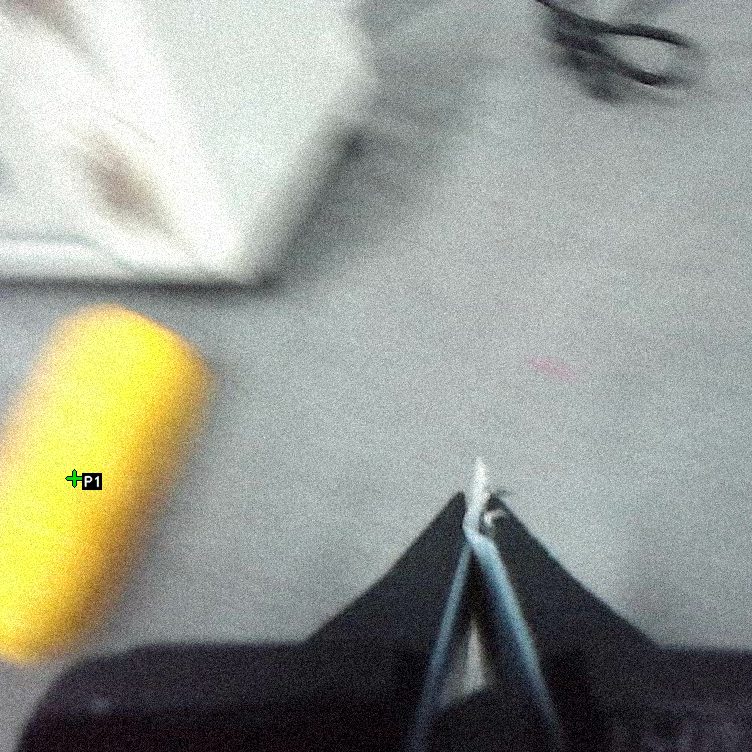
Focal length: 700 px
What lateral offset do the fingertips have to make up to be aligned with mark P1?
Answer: left: 131 millimeters
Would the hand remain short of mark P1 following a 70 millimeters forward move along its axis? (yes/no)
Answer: yes
